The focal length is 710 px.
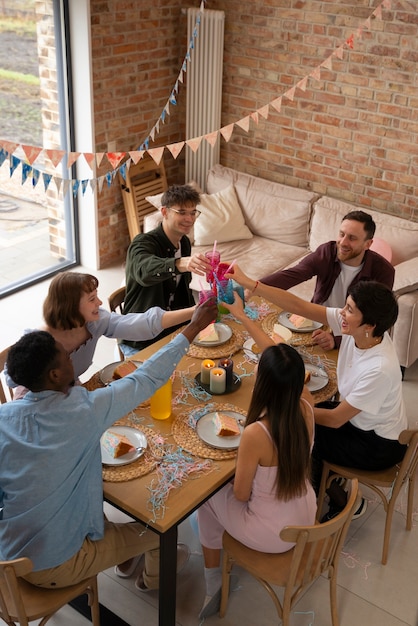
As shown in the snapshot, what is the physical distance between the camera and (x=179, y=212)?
11.6ft

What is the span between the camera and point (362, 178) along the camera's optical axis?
5414 millimetres

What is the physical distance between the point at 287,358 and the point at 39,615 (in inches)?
47.0

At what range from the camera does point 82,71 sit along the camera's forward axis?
514cm

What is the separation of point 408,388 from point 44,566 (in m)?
2.86

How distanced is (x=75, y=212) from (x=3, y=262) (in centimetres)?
69

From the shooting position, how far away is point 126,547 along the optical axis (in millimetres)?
2592

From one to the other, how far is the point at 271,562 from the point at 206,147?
160 inches

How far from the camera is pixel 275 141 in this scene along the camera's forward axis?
18.8ft

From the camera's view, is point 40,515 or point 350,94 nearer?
point 40,515

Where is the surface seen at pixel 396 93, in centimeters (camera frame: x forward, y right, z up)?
(502, 132, 155)

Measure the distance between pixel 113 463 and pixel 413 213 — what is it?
3499mm

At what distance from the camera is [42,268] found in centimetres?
574

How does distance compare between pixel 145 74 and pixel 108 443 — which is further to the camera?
pixel 145 74

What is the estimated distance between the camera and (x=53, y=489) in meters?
2.32

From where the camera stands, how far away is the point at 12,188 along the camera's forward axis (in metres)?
5.28

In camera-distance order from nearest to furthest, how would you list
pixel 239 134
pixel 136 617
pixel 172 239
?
pixel 136 617, pixel 172 239, pixel 239 134

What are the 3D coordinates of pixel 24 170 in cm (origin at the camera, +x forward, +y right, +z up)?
(353, -92, 71)

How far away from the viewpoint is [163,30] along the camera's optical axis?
18.5 feet

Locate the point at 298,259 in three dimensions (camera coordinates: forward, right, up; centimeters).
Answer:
(529, 67, 40)

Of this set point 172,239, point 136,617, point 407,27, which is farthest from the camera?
point 407,27

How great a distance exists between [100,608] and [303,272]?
6.33ft

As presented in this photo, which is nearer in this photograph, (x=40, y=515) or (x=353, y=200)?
(x=40, y=515)
